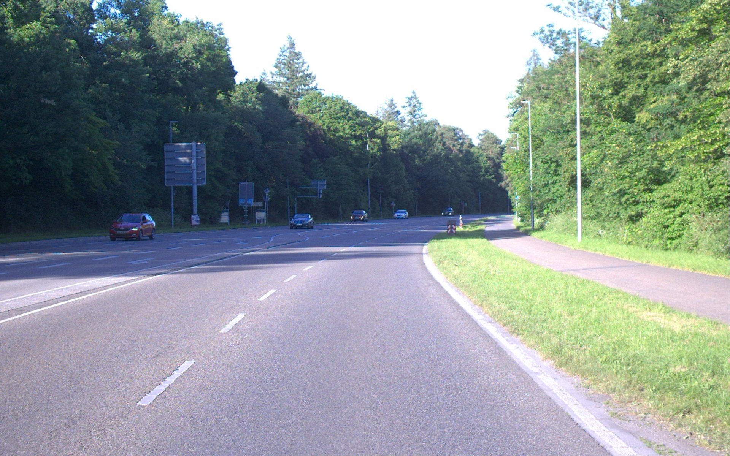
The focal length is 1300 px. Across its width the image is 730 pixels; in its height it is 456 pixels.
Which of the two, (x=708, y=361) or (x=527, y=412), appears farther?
(x=708, y=361)

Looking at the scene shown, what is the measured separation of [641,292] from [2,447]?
18.3m

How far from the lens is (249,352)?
1401 centimetres

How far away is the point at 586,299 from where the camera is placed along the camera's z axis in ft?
73.8

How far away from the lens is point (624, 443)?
344 inches

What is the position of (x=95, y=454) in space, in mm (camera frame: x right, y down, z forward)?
(-1659, 1428, 8098)

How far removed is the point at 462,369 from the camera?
1269 centimetres

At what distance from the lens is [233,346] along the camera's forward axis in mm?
14416

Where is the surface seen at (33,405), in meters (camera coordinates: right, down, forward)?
(-2.54, 1.40, 10.06)

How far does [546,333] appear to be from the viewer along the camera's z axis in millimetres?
15555

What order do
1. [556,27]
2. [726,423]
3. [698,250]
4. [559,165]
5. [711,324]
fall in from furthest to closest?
[559,165]
[556,27]
[698,250]
[711,324]
[726,423]

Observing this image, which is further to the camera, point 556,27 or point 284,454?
point 556,27

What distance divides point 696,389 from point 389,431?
318 centimetres

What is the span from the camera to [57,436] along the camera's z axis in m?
8.74

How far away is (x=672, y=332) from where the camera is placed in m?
16.3

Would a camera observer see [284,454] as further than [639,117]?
No

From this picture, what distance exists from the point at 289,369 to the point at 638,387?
3.32m

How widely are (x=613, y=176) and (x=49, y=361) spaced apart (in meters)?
43.4

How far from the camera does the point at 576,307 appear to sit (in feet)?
67.3

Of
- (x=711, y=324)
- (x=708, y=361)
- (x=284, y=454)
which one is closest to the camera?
(x=284, y=454)

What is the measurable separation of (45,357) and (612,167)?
4307cm

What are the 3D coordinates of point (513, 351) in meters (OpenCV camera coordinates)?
(1.66, 1.40, 14.35)

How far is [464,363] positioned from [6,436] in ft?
18.5
